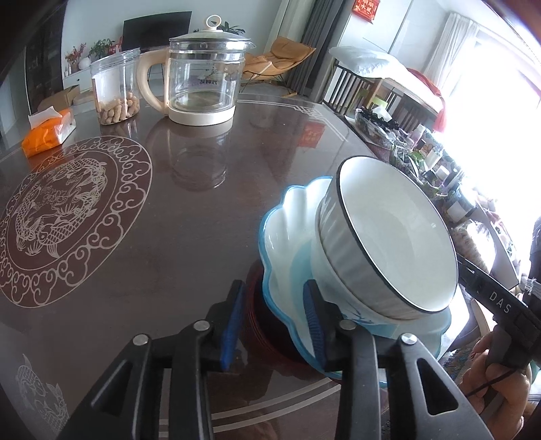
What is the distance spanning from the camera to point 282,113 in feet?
1.476

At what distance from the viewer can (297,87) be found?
203.3cm

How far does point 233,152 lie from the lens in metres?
0.309

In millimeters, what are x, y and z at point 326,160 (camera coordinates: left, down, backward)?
(-97, -133, -362)

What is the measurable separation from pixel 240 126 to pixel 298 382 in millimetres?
414

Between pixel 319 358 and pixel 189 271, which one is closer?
pixel 319 358

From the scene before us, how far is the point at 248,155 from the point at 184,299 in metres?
0.234

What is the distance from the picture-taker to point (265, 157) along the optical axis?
320 millimetres

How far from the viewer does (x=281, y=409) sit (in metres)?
0.133

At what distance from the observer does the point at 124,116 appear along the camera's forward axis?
299 millimetres

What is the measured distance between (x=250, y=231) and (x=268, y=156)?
0.509 ft

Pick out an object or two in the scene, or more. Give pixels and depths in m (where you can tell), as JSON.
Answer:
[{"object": "dark patterned table", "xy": [203, 220], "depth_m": 0.225}, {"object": "orange tissue pack", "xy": [47, 132]}, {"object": "blue-rimmed scalloped dish", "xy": [281, 244], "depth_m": 0.135}, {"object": "glass kettle", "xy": [203, 78]}]

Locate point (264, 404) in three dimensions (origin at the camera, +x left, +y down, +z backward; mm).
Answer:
(8, 146, -134)

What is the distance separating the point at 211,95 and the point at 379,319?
40.7 centimetres

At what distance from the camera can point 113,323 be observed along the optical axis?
0.445 ft

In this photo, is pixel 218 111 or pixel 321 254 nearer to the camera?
pixel 321 254

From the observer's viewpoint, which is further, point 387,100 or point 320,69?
point 387,100

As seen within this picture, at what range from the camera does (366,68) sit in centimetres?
107.4
